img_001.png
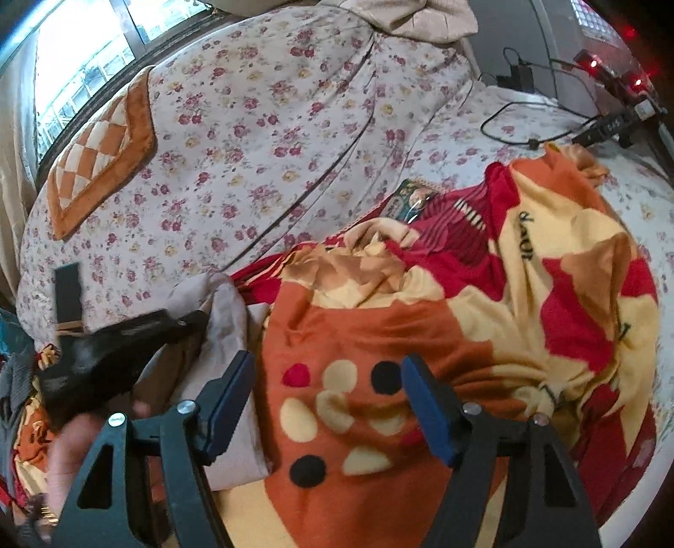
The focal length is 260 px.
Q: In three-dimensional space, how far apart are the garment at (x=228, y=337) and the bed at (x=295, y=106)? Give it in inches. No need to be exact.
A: 17
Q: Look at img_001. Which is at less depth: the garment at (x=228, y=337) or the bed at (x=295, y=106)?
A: garment
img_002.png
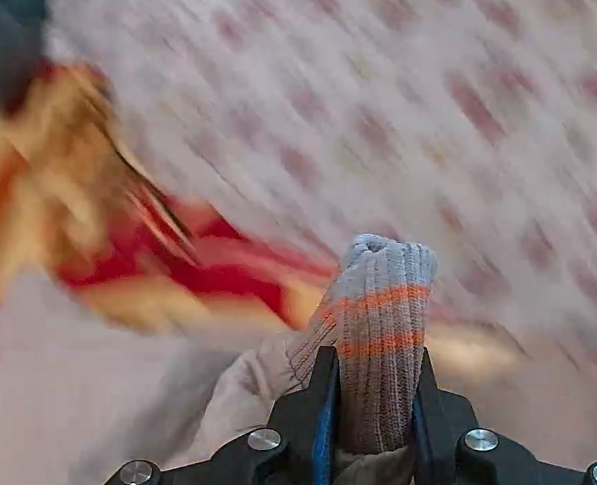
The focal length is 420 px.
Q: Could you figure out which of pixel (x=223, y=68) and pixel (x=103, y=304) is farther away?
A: pixel (x=223, y=68)
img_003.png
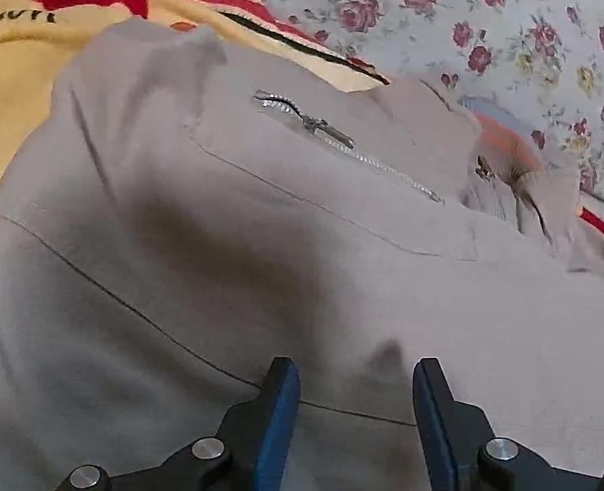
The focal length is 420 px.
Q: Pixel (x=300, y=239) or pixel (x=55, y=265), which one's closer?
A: pixel (x=55, y=265)
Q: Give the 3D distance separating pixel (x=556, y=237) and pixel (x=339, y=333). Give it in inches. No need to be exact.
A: 8
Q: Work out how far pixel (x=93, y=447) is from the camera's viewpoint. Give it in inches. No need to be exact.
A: 4
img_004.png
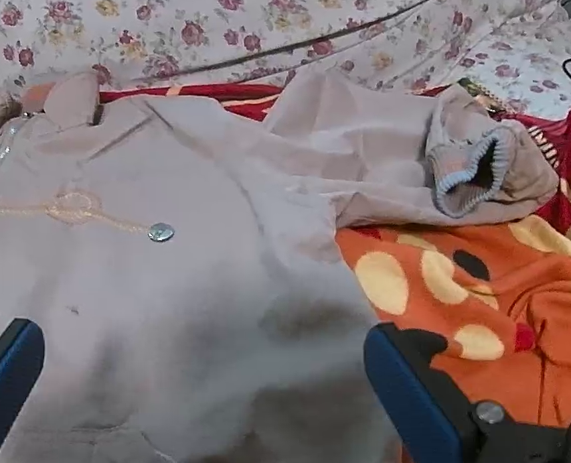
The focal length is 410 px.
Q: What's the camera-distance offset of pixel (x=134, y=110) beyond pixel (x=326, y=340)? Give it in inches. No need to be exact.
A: 6
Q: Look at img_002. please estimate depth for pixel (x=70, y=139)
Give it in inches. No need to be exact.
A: 14
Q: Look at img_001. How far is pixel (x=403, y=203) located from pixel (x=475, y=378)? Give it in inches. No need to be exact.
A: 10
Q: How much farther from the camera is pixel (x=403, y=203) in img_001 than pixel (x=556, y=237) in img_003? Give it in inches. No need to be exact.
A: 4
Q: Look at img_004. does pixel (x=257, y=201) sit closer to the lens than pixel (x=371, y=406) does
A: No.
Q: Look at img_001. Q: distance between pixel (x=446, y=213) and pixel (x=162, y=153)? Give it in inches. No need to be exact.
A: 20
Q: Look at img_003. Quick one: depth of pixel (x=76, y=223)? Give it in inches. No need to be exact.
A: 4
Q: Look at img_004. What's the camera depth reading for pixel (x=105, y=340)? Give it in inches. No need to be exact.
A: 7
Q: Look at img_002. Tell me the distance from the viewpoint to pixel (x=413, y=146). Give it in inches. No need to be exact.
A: 12
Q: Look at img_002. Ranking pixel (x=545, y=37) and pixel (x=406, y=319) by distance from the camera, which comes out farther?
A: pixel (x=545, y=37)
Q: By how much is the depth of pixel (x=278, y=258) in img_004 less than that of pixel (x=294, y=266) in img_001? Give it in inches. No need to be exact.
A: 6
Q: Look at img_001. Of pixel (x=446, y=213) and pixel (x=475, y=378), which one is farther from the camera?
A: pixel (x=446, y=213)
